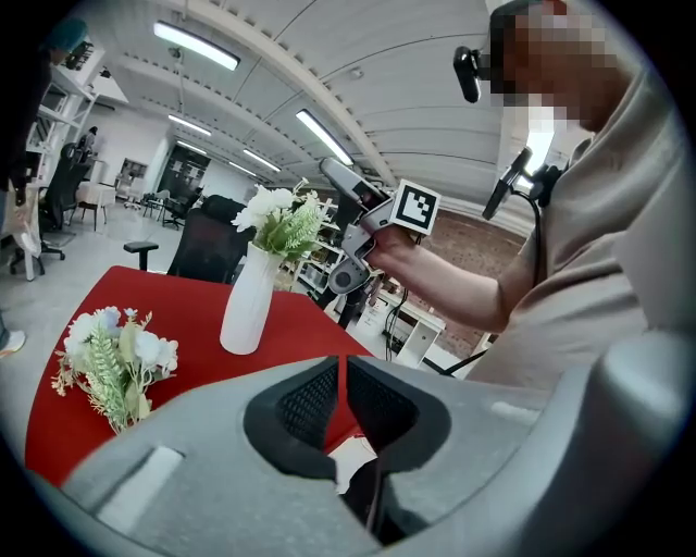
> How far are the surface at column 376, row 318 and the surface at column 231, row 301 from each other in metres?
2.54 m
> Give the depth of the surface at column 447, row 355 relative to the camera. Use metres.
2.33 m
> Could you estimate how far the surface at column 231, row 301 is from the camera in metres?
0.29 m
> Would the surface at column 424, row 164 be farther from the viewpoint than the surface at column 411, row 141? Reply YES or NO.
YES
